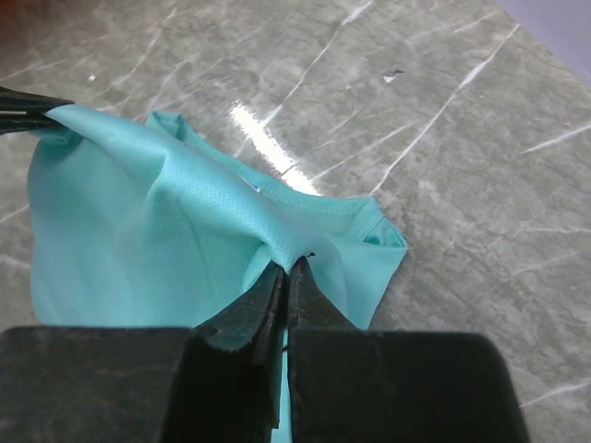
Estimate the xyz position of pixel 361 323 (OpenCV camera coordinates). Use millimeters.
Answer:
(40, 70, 246)

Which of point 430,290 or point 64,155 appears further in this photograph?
point 430,290

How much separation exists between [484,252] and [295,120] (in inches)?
6.49

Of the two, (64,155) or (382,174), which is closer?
(64,155)

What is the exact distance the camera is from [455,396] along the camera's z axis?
0.099 ft

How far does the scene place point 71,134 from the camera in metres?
0.20

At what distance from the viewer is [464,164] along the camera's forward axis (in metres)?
0.25

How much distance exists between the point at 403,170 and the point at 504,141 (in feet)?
0.23

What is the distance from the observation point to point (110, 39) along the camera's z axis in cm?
31.4

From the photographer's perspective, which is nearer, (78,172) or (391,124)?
(78,172)

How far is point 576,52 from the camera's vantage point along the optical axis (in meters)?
0.24

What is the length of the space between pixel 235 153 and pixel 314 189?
0.227 ft

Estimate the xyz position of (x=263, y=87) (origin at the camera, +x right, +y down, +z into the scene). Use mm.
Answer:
(-31, -104, 285)

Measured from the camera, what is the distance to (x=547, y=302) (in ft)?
0.77

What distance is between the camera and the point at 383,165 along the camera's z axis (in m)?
0.26

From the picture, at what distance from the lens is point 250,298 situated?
3.84 inches

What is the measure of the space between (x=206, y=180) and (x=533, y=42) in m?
0.26
